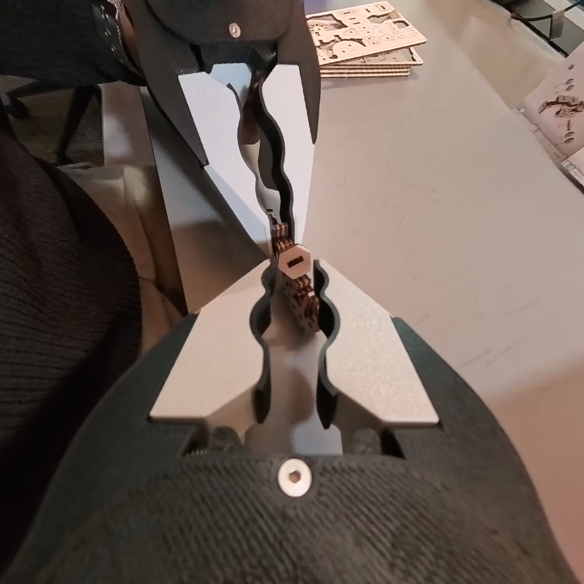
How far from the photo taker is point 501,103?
0.321 meters

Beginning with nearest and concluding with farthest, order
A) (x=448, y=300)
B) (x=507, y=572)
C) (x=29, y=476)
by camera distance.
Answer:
(x=507, y=572) < (x=29, y=476) < (x=448, y=300)

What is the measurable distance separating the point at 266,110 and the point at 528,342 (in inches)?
9.05

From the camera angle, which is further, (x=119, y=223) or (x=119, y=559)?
(x=119, y=223)

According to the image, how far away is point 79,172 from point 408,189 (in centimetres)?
35.5

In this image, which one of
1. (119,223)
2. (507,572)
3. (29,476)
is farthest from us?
(119,223)

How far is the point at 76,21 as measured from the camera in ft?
0.650

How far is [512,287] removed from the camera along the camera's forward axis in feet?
0.701

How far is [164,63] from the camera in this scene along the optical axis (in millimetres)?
127

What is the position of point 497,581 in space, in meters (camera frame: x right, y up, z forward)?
(0.029, -0.041, 0.040)

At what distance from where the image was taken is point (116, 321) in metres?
0.204

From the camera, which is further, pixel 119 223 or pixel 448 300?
pixel 119 223

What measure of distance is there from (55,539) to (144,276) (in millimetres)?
246

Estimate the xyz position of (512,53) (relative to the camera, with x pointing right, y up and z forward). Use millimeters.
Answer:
(311, 338, 379)

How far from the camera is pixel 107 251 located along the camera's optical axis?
220 millimetres

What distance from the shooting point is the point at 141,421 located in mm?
64

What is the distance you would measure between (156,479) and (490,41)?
1.981ft

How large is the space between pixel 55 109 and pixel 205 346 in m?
1.690

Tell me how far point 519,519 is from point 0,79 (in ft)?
6.508

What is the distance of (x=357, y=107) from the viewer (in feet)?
0.939

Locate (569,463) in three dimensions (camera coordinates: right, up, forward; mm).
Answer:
(165, -101, 165)

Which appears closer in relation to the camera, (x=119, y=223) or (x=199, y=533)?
(x=199, y=533)

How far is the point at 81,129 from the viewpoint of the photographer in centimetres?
115.0
